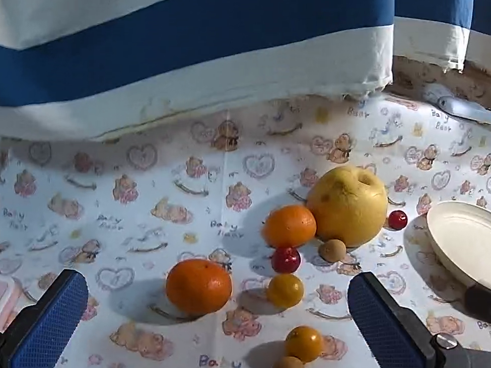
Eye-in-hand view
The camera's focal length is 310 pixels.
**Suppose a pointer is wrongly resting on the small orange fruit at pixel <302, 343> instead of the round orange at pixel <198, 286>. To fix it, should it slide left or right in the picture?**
Left.

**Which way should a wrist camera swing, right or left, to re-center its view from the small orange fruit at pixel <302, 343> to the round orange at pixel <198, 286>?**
Left.

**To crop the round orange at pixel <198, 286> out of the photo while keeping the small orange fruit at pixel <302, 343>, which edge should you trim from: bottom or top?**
Top.

